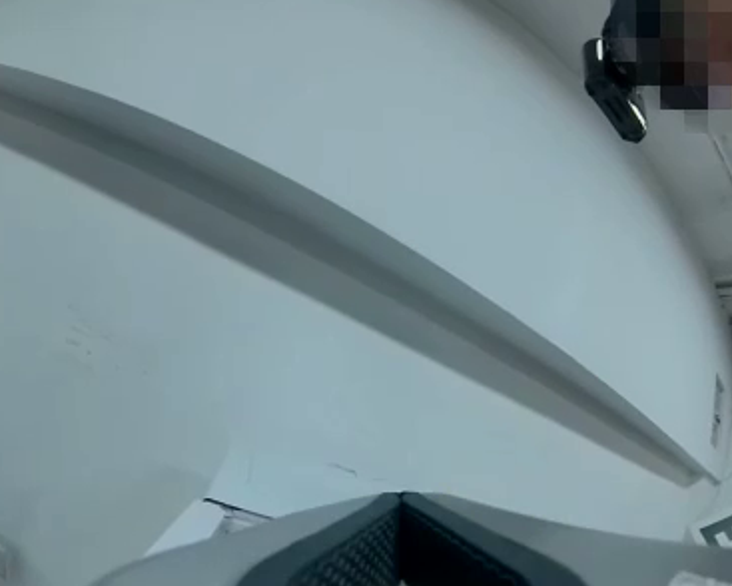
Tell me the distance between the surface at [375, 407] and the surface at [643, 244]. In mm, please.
about 1404 millimeters
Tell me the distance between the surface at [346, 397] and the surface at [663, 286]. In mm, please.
about 1582 millimeters
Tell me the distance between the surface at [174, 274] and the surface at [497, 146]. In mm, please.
about 946 millimeters
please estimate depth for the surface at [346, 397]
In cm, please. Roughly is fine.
about 70 centimeters
